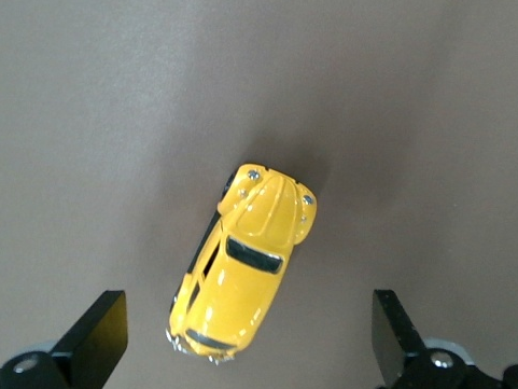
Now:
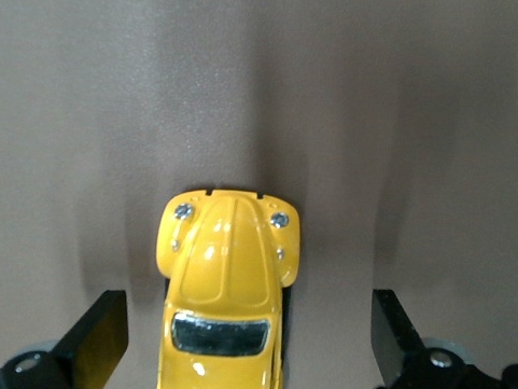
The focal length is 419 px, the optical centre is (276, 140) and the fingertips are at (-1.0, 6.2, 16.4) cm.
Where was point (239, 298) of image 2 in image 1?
[270, 239]
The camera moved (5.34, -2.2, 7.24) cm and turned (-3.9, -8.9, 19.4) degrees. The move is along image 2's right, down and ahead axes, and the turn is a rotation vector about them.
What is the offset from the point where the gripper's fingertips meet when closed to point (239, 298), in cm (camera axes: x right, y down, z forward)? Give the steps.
Match in image 1: (270, 239)
Lens distortion: small
With the camera's turn undone = (270, 239) rotated by (3.9, 8.9, -19.4) degrees = (363, 197)
Parallax in x = 363 - 239 = 124 px
Pixels from centre = 363 - 276 = 87 px
Depth = (focal length · move right - pixels from centre · move ahead) / parallax = (419 · 5.34 - 87 · 7.24) / 124 = (2237.46 - 629.88) / 124 = 1607.58 / 124 = 13.0 cm
Right of the camera = (x - centre x) · depth / focal length = (239 - 276) · 13.0 / 419 = -1.1 cm
Down from the camera = (y - centre y) · depth / focal length = (298 - 140) · 13.0 / 419 = 4.9 cm
Offset = (right, down, depth) - fingertips = (-1.1, 4.9, 13.0) - (-1.0, 6.2, 16.4) = (-0.1, -1.3, -3.4) cm
Between the fingers? maybe
